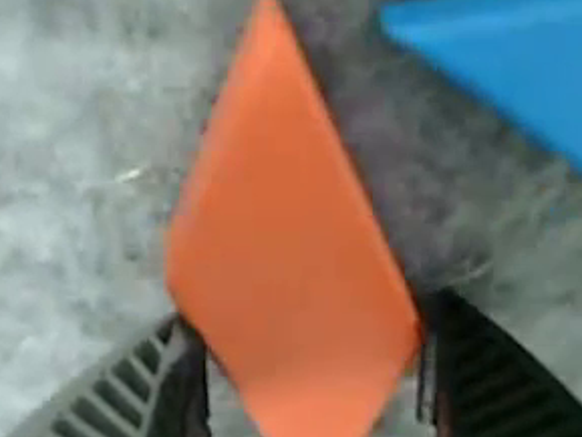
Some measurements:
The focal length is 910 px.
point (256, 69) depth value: 93 millimeters
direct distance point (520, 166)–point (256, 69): 34 millimeters
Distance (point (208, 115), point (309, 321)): 28 millimeters
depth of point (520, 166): 106 millimeters
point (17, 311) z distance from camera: 121 millimeters
